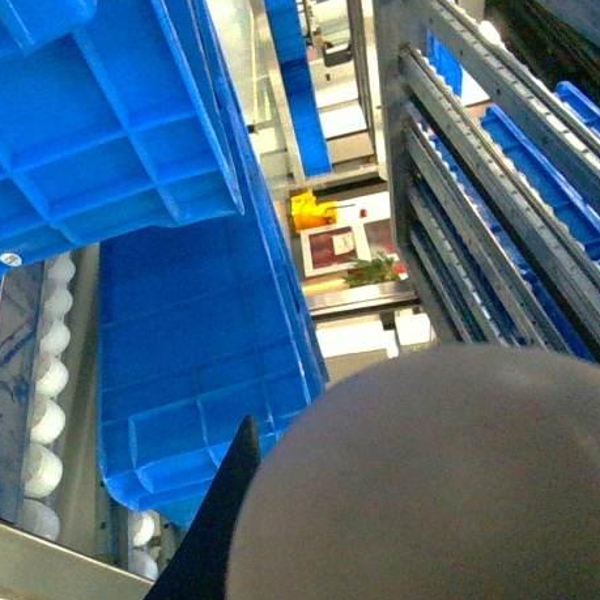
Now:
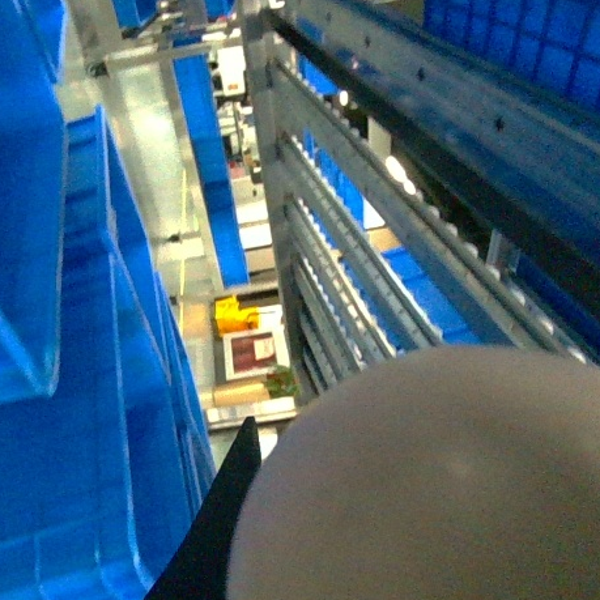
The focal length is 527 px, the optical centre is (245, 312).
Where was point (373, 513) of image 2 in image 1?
on the gripper
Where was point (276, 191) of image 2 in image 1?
[390, 40]
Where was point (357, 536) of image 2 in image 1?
on the gripper
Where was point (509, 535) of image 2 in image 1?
on the gripper
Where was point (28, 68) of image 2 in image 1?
out of view
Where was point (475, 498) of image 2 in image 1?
on the gripper
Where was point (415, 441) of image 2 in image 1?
on the gripper
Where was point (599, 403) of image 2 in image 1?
on the gripper
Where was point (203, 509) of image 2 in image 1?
on the gripper
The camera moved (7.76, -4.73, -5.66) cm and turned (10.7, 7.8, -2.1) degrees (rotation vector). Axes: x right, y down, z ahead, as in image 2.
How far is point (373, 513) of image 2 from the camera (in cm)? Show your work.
In image 1: it moves with the camera, so can't triangulate
Depth by eye ≈ 6.8 cm
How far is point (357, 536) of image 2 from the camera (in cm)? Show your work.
In image 1: it moves with the camera, so can't triangulate
Depth by eye ≈ 6.7 cm
